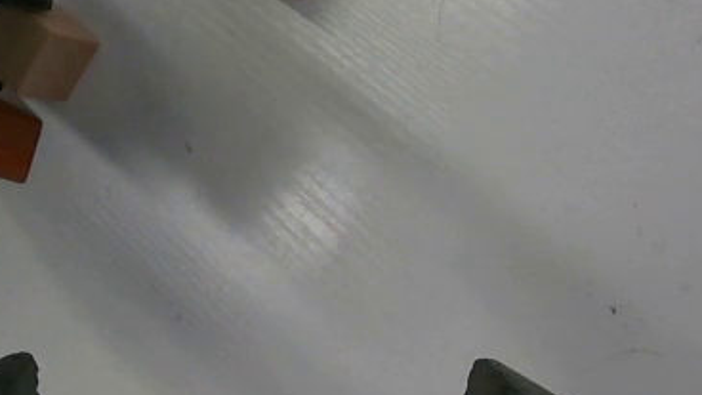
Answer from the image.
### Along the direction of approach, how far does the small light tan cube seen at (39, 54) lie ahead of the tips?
About 161 mm along the axis.

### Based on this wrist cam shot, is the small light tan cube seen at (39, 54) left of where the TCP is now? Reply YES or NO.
YES.

